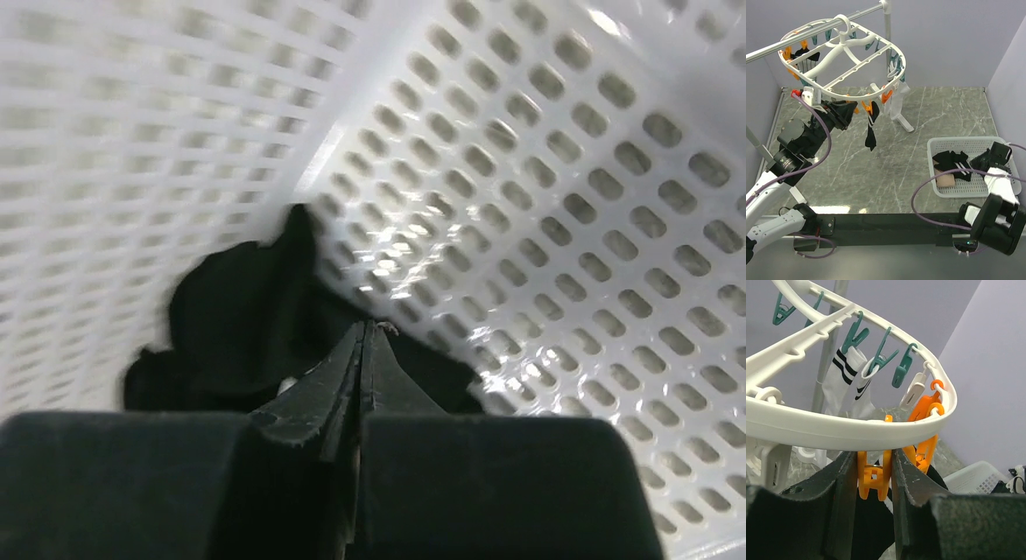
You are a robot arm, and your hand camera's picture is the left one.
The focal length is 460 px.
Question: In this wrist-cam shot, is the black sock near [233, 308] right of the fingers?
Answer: no

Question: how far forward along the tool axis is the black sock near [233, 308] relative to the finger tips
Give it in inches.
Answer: 0.8 in

